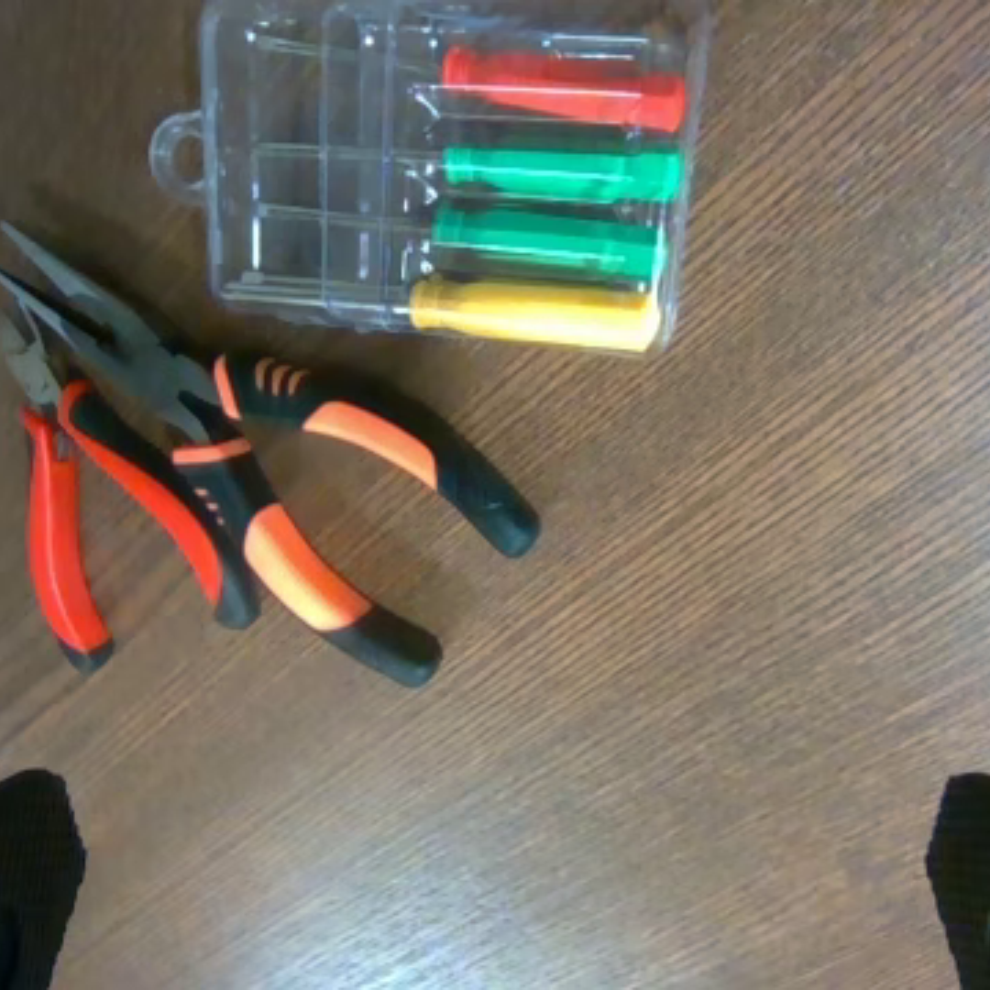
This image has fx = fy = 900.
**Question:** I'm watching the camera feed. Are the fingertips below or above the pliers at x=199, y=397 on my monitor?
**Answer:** Below.

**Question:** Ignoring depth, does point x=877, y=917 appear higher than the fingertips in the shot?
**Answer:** No.

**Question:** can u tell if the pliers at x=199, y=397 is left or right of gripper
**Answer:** Left!

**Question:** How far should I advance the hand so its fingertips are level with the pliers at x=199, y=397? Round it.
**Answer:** 15 cm.

